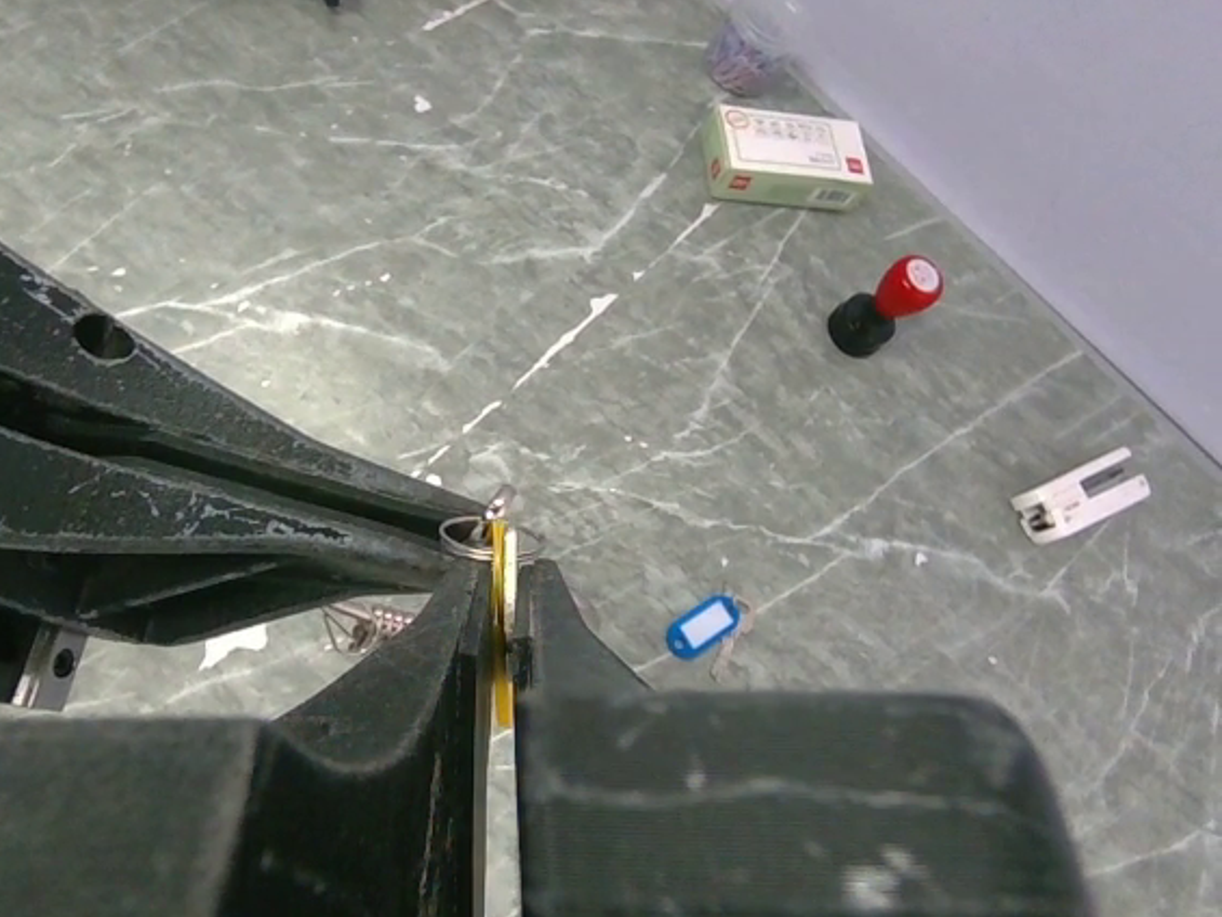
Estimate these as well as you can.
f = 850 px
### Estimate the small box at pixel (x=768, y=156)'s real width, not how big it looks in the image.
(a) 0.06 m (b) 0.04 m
(a) 0.06 m

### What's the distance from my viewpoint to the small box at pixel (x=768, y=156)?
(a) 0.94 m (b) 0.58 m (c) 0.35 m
(b) 0.58 m

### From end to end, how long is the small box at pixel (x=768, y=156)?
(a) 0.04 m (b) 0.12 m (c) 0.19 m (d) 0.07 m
(b) 0.12 m

